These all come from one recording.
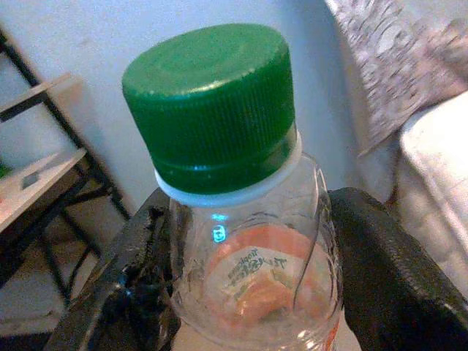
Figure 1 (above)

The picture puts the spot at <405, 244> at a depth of 6.3 centimetres.
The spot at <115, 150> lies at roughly 86.4 centimetres from the camera.
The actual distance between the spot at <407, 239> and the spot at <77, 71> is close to 89.1 centimetres.
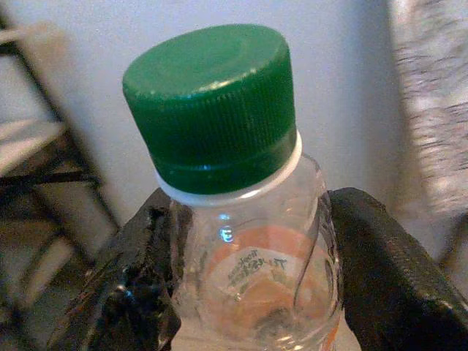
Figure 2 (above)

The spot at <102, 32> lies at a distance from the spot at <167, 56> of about 64.3 centimetres.
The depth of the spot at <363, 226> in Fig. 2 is 7.1 centimetres.
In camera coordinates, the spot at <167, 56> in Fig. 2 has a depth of 6.5 centimetres.
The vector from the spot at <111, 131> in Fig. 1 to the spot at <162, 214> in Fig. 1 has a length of 84.3 centimetres.
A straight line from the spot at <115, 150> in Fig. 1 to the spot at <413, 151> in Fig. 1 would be 74.3 centimetres long.
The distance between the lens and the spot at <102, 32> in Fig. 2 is 59.7 centimetres.
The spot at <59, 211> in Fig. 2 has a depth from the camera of 87.1 centimetres.
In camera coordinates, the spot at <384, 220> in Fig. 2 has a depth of 7.1 centimetres.
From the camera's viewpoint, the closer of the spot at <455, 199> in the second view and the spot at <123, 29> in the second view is the spot at <455, 199> in the second view.
